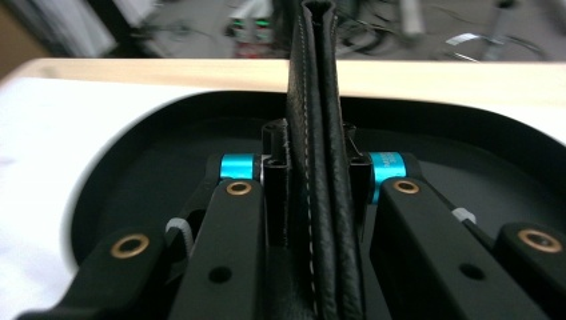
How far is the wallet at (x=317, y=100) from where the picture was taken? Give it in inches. 3.4 in.
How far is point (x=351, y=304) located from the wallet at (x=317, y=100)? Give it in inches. 2.1 in.
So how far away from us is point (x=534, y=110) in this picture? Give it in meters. 0.186 m.
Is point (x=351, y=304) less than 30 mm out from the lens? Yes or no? No.
